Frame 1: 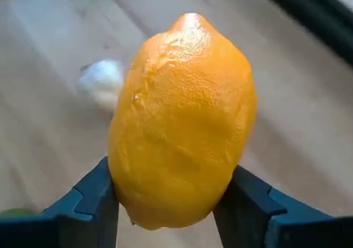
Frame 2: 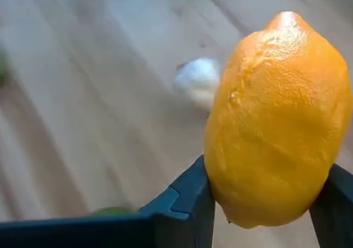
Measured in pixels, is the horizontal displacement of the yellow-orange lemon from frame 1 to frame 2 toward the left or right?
right

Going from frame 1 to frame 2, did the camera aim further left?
yes

